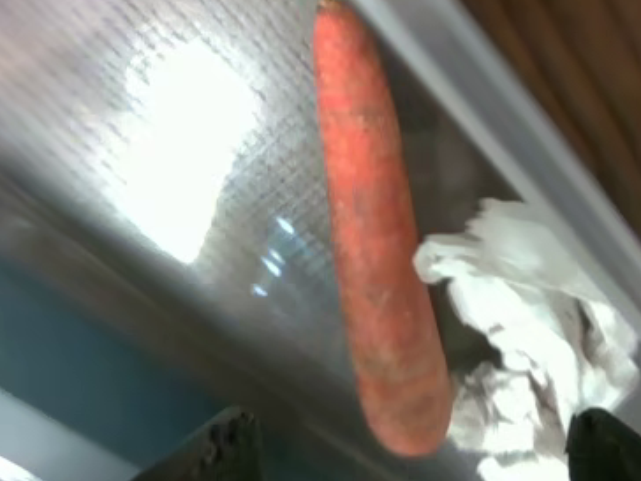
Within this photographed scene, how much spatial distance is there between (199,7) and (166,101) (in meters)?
0.026

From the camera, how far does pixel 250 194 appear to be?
167 millimetres

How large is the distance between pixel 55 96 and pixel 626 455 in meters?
0.154

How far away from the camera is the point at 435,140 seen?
15.2 cm

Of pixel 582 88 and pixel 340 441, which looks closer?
pixel 582 88

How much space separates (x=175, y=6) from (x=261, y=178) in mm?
48

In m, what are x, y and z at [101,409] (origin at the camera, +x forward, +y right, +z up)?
(0.215, -0.075, -0.059)

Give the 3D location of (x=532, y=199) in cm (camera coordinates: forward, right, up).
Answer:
(15.7, 6.1, 1.2)

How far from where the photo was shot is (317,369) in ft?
0.648

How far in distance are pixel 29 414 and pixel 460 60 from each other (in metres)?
0.190

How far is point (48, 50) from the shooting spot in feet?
0.500

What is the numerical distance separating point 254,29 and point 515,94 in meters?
0.068

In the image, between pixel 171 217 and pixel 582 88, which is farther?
pixel 171 217

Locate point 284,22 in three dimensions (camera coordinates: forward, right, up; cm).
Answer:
(14.2, -0.8, 5.3)

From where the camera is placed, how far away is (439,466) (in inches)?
8.53

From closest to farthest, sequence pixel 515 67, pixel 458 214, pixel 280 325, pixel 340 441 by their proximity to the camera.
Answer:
pixel 515 67 < pixel 458 214 < pixel 280 325 < pixel 340 441

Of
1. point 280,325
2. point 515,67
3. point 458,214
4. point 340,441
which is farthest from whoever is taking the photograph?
point 340,441

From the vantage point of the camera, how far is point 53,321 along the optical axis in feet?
0.646

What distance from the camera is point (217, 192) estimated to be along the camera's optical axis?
168mm

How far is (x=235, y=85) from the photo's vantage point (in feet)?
0.497

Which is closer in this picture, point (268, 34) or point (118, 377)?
point (268, 34)

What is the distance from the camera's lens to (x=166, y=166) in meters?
0.165

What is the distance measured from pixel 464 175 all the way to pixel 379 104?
0.033 m
